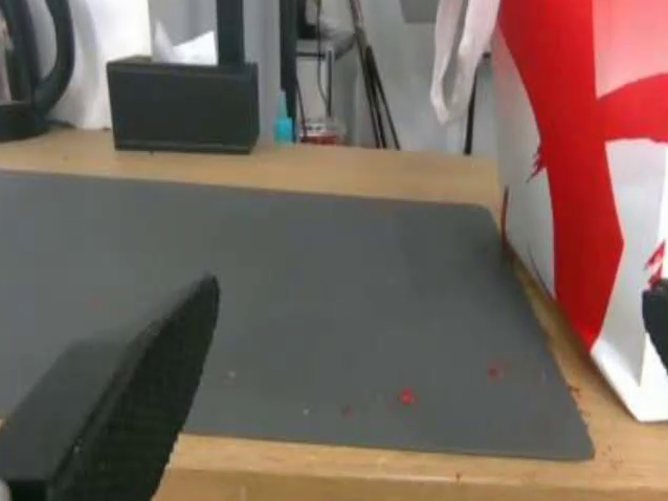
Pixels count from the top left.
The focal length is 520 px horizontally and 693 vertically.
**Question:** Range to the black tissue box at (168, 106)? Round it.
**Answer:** 76cm

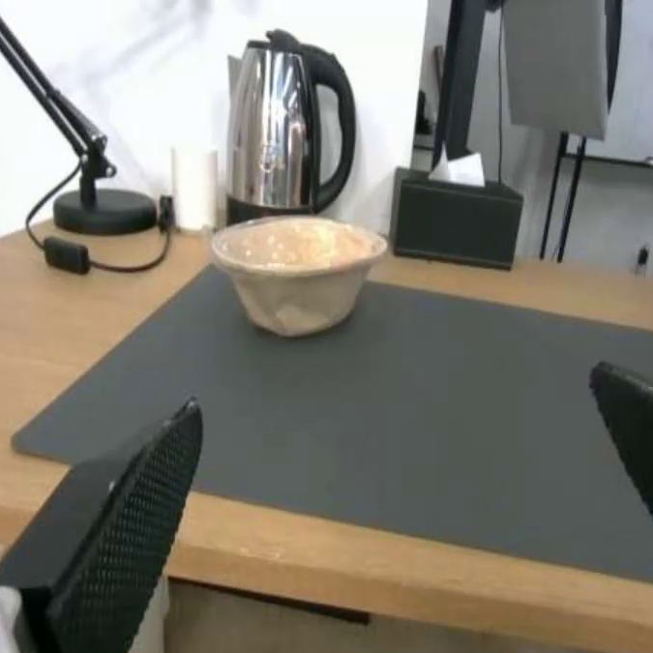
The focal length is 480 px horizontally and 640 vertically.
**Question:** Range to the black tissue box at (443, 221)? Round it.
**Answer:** 76cm

